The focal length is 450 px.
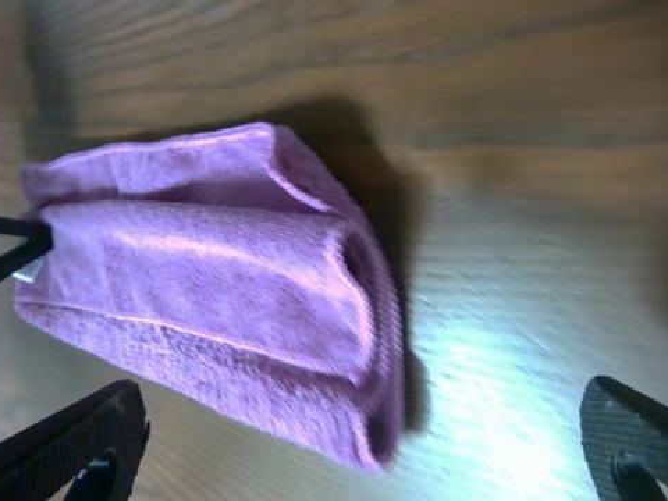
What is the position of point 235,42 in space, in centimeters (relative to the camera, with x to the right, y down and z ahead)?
(-3.8, -8.1, 17.6)

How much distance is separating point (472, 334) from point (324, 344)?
52 mm

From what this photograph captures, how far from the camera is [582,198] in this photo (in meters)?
0.109

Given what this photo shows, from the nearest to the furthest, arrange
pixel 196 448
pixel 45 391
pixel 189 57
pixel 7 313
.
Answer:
pixel 189 57, pixel 196 448, pixel 45 391, pixel 7 313

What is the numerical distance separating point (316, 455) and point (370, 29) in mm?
162

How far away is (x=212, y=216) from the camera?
181 mm

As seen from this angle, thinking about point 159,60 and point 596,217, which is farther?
point 159,60

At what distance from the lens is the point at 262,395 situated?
177 mm

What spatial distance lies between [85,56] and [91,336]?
15.9 cm

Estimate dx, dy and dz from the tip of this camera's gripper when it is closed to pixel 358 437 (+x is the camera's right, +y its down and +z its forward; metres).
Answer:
(0.003, 0.026, 0.050)

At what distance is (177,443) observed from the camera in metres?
0.262

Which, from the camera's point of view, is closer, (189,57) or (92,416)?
(92,416)

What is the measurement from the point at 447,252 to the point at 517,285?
22 millimetres

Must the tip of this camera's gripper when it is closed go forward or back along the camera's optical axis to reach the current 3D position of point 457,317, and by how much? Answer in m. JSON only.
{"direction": "forward", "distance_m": 0.042}

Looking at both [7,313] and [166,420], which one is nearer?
[166,420]

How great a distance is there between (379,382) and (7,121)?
1.153ft

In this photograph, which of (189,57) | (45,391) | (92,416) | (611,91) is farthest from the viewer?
(45,391)

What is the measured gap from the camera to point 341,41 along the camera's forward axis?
14.6 cm

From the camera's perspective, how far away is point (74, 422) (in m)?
0.074

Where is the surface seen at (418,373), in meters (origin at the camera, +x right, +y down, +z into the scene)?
(0.028, 0.041, 0.149)

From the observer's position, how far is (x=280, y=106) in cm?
16.8

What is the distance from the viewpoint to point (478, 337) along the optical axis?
13.3 cm

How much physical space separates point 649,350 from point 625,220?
0.032 metres

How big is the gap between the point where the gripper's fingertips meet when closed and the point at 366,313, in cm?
4.9

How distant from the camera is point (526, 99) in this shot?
0.113 m

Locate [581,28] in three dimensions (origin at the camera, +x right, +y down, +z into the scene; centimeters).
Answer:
(5.8, -5.2, 10.3)

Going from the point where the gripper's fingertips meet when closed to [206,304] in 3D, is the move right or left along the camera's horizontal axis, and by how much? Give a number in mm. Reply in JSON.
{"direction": "left", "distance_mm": 59}
